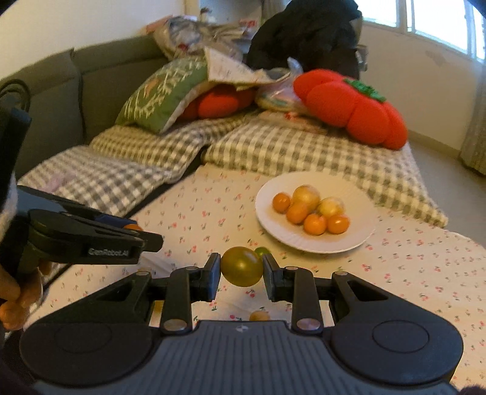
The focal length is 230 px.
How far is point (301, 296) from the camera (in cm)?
7.4
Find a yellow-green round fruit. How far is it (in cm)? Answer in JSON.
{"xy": [242, 266], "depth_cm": 13.6}
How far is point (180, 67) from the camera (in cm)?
59.1
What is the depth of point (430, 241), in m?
0.332
